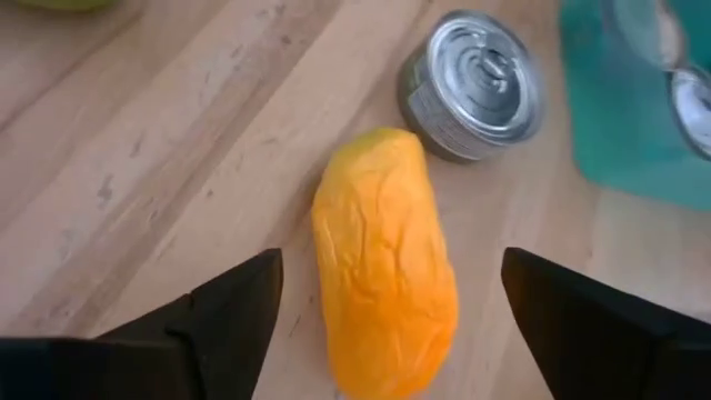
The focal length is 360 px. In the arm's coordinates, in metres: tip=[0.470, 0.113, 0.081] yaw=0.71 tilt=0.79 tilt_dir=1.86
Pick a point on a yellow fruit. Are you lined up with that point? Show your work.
Yellow fruit: at (389, 285)
Going straight down, the gripper lands at: (354, 277)
Gap right in the image ≈ 0.012 m
Gap up in the image ≈ -0.003 m
Image right, in the arm's axes = (cos(yaw), sin(yaw)) = (cos(0.71), sin(0.71)) = (0.758, 0.652)
Image up, in the arm's axes = (-sin(yaw), cos(yaw)) = (-0.652, 0.758)
Move = gap right * image right + gap up * image up = 0.012 * (0.758, 0.652) + (-0.003) * (-0.652, 0.758) = (0.011, 0.006) m
New position = tip + move = (0.470, 0.113) + (0.011, 0.006) = (0.481, 0.119) m
Length of the move = sqrt(0.011^2 + 0.006^2) = 0.013 m
Lined up (within 0.02 m)? 0.013 < 0.02, so yes
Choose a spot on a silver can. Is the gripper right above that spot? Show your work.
Silver can: at (470, 85)
Going straight down, the gripper lands at: (354, 277)
Gap right in the image ≈ 0.069 m
Gap up in the image ≈ 0.109 m
Image right, in the arm's axes = (cos(yaw), sin(yaw)) = (cos(0.71), sin(0.71)) = (0.758, 0.652)
Image up, in the arm's axes = (-sin(yaw), cos(yaw)) = (-0.652, 0.758)
Move = gap right * image right + gap up * image up = 0.069 * (0.758, 0.652) + 0.109 * (-0.652, 0.758) = (-0.019, 0.128) m
New position = tip + move = (0.470, 0.113) + (-0.019, 0.128) = (0.451, 0.241) m
Length of the move = sqrt((-0.019)^2 + 0.128^2) = 0.129 m
Lined up (within 0.02 m)? 0.129 >= 0.02, so no
